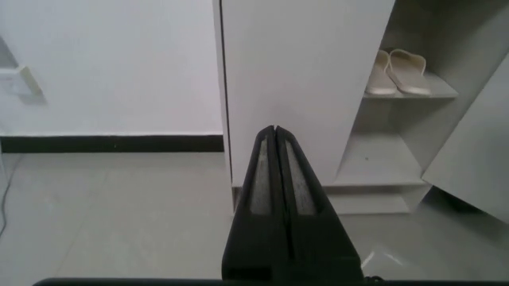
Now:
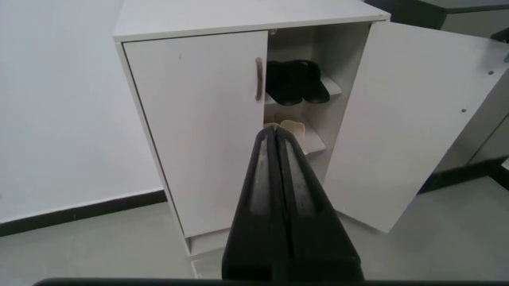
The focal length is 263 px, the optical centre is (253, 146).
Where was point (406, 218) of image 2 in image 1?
out of view
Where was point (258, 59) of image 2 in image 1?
out of view
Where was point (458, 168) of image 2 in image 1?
out of view
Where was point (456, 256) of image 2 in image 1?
out of view
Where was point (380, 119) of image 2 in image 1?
out of view
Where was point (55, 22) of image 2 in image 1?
out of view
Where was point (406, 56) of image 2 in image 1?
out of view
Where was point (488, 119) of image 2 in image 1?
out of view
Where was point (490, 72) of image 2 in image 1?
out of view
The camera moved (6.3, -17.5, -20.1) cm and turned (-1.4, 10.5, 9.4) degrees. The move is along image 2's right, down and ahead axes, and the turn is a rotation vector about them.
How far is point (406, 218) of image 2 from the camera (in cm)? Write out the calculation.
In image 1: out of view, so can't triangulate
Depth ≈ 96.6 cm
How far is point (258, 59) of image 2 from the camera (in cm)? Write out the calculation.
In image 1: out of view, so can't triangulate
Depth ≈ 43.6 cm
